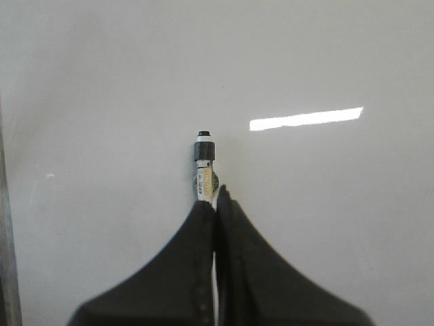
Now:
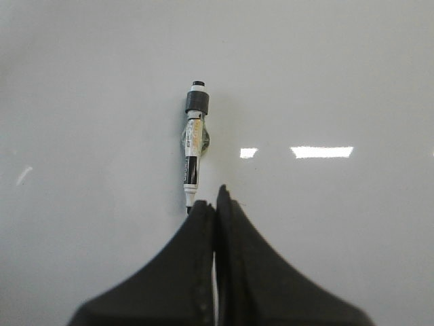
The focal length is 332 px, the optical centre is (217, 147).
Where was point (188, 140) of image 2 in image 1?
[200, 187]
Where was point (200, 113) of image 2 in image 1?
[208, 162]
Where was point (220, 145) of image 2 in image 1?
[229, 184]
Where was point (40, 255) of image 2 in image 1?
[79, 293]
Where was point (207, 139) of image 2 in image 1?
[216, 182]
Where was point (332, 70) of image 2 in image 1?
[329, 107]
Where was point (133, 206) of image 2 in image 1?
[156, 245]
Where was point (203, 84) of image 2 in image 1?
[208, 134]
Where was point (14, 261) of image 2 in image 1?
[58, 300]
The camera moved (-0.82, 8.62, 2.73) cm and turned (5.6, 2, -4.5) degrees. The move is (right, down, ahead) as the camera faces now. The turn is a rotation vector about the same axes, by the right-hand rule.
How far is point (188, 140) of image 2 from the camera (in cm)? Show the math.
Same point in image 1: (200, 187)
Lens distortion: small
With the camera's turn undone = (200, 187) rotated by (-5.6, -2, 4.5) degrees = (184, 219)
Shift in y = 219 - 140 = 79 px
Pixels from centre = 219 - 147 = 72 px
Depth = (focal length * move down - pixels from centre * move ahead) / shift = (332 * 8.62 - 72 * 2.73) / 79 = (2861.84 - 196.56) / 79 = 2665.28 / 79 = 33.7 cm
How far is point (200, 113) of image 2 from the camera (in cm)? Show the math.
Same point in image 1: (208, 162)
Lens distortion: small
With the camera's turn undone = (208, 162) rotated by (-5.6, -2, 4.5) degrees = (194, 194)
Shift in y = 194 - 113 = 81 px
Pixels from centre = 194 - 147 = 47 px
Depth = (focal length * move down - pixels from centre * move ahead) / shift = (332 * 8.62 - 47 * 2.73) / 81 = (2861.84 - 128.31) / 81 = 2733.53 / 81 = 33.7 cm
